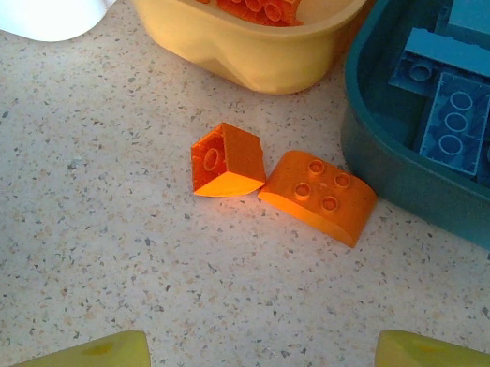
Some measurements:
Q: To grasp the orange brick at (305,186), what opening width is needed, in centimetres?
A: 3.4 centimetres
Q: Compare the depth of the blue brick at (430,54) and the dark teal tub. Which is farther?
A: The blue brick
Q: From this vantage point, how far off is the orange brick at (305,186), in centimetres?
A: 20.0 centimetres
Q: How big is the orange brick at (305,186) along its longest side, in centimetres?
A: 5.9 centimetres
